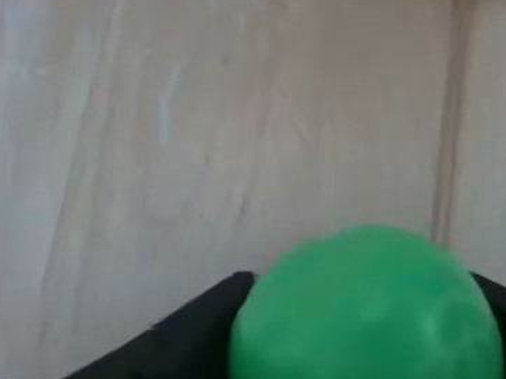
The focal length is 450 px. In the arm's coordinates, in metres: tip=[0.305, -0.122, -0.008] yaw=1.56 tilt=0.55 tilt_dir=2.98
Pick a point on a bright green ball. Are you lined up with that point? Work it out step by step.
Bright green ball: pixel (361, 342)
Going straight down, the gripper lands at: (359, 296)
Gap right in the picture: about -0.007 m
Gap up in the picture: about -0.007 m
Picture right, in the arm's axes = (cos(yaw), sin(yaw)) = (cos(1.56), sin(1.56)) = (0.011, 1.000)
Picture up, in the arm's axes = (-sin(yaw), cos(yaw)) = (-1.000, 0.011)
Move = gap right * picture right + gap up * picture up = -0.007 * (0.011, 1.000) + (-0.007) * (-1.000, 0.011) = (0.007, -0.007) m
Target = tip + move = (0.305, -0.122) + (0.007, -0.007) = (0.312, -0.129) m
Distance to move = sqrt(0.007^2 + (-0.007)^2) = 0.010 m
Lined up (within 0.02 m)? 0.010 < 0.02, so yes
